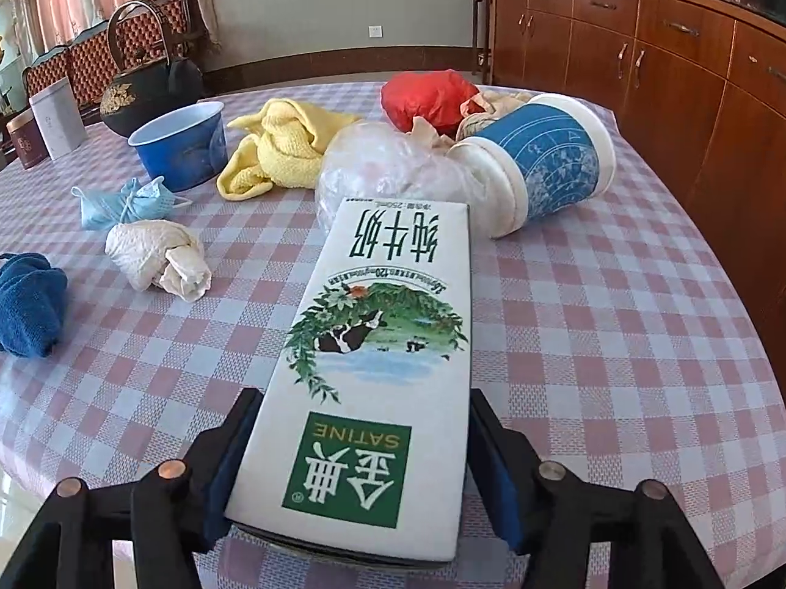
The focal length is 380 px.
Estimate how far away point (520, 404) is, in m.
0.124
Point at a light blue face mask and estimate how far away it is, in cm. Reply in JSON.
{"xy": [127, 203], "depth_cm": 21.3}
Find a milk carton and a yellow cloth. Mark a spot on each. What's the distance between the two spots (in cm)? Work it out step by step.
Milk carton: at (373, 365), depth: about 9.8 cm
Yellow cloth: at (282, 146), depth: about 21.1 cm
Gap in the image plane: about 12.1 cm
Depth gap = 21.1 - 9.8 = 11.3 cm
Distance = sqrt(gap in the image plane^2 + depth gap^2) = sqrt(12.1^2 + 11.3^2) = 16.6 cm
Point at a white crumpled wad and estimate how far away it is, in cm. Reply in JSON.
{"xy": [157, 258], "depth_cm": 16.5}
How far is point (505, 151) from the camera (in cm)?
15.5
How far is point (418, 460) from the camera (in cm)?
7.9
